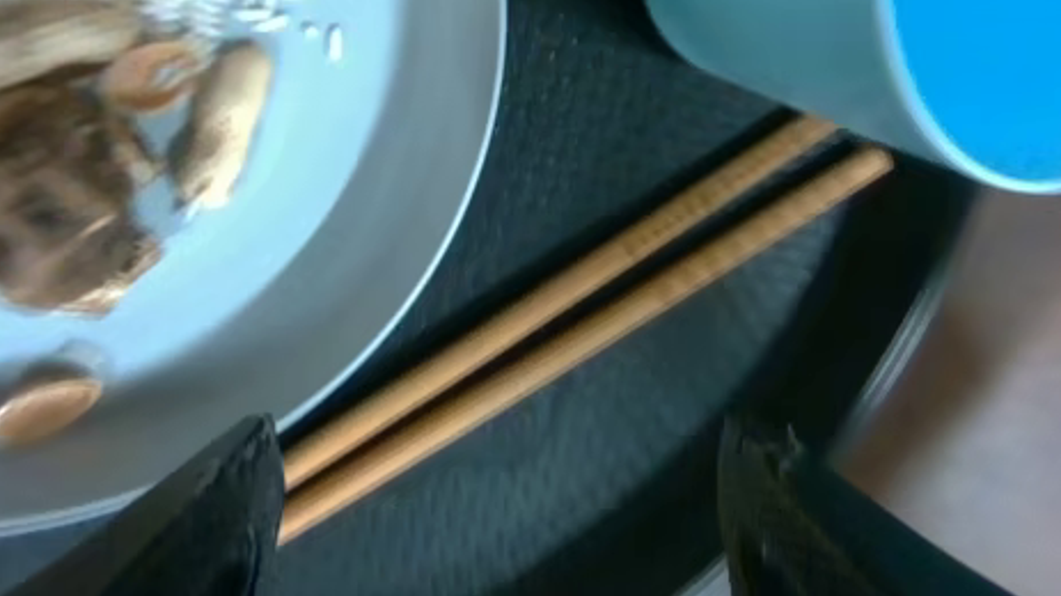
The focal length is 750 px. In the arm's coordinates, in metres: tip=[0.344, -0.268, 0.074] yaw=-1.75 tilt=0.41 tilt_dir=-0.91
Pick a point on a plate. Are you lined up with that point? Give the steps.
Plate: at (278, 292)
Spot straight below the gripper: (416, 307)
Offset right in the image: about -0.028 m
Offset up in the image: about 0.001 m
Image right, in the arm's axes = (cos(yaw), sin(yaw)) = (cos(-1.75), sin(-1.75)) = (-0.178, -0.984)
Image up, in the arm's axes = (-sin(yaw), cos(yaw)) = (0.984, -0.178)
Move = offset right * image right + offset up * image up = -0.028 * (-0.178, -0.984) + 0.001 * (0.984, -0.178) = (0.006, 0.027) m
New position = tip + move = (0.344, -0.268) + (0.006, 0.027) = (0.350, -0.241) m
Distance to move = sqrt(0.006^2 + 0.027^2) = 0.028 m
Lined up (within 0.02 m)? 0.028 >= 0.02, so no
